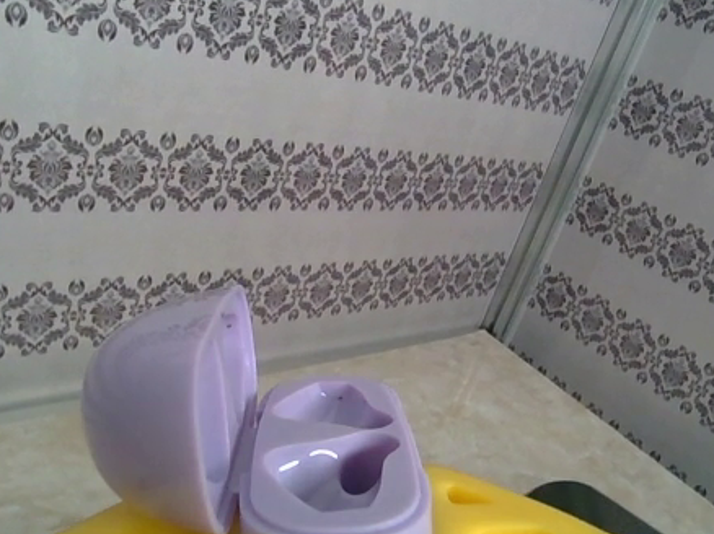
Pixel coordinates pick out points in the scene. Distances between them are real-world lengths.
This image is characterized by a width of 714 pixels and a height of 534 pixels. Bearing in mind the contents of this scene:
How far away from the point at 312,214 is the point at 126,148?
208 mm

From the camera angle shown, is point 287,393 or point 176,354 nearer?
point 176,354

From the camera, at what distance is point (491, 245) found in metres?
0.87

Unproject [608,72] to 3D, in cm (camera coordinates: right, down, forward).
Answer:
(31.1, -24.1, 80.0)

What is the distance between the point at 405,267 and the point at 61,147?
16.99 inches

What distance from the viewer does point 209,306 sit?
7.5 cm

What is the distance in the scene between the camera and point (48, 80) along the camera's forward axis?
1.434ft

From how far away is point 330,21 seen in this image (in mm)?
553

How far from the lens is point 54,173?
1.545ft

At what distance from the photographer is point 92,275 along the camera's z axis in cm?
53.1

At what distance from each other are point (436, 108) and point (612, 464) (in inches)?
16.81

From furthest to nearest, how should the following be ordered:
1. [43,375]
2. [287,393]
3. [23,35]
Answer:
[43,375] → [23,35] → [287,393]

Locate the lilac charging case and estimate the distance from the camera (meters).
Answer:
(331, 513), 0.061 meters

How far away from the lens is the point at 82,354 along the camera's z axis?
56.0cm

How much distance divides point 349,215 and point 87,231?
0.27m

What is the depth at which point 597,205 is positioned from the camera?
842mm

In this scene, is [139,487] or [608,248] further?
[608,248]

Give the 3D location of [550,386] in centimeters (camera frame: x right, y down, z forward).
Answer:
(24.2, 15.1, 81.5)
